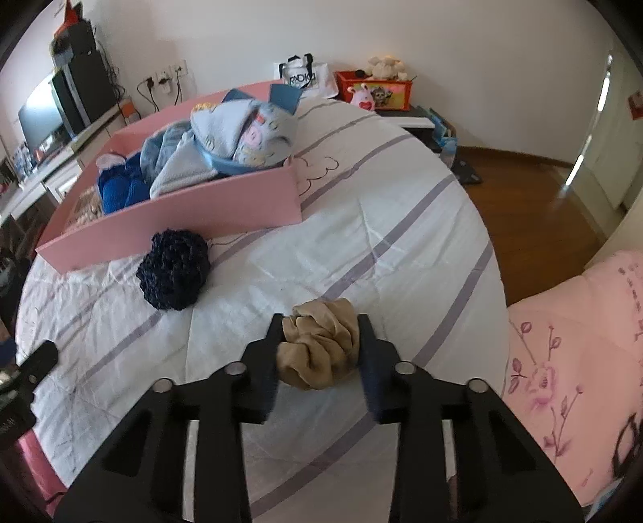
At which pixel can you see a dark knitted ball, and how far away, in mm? (173, 269), 114 mm
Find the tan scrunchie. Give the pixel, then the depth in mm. (319, 348), 88 mm
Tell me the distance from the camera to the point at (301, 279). around 123 mm
